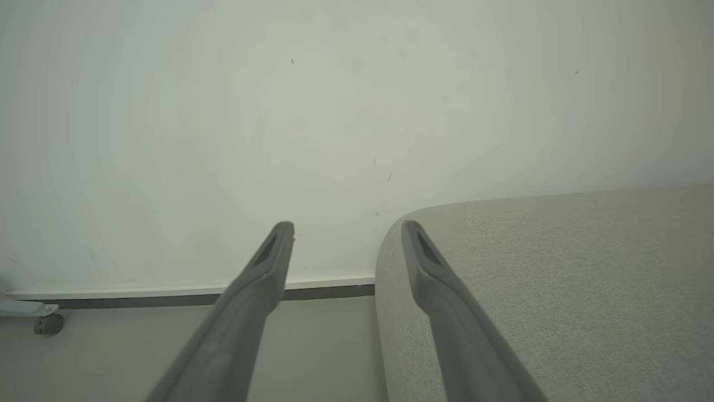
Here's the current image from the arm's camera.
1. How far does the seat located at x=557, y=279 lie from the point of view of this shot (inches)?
roughly 11.0 inches
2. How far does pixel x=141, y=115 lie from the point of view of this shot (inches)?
roughly 21.4 inches
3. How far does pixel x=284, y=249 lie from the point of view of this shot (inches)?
roughly 3.7 inches
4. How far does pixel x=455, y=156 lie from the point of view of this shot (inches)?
roughly 23.0 inches
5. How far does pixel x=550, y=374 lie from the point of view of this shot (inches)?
roughly 8.1 inches
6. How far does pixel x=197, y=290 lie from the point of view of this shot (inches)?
roughly 29.5 inches
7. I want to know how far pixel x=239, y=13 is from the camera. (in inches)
roughly 18.3 inches
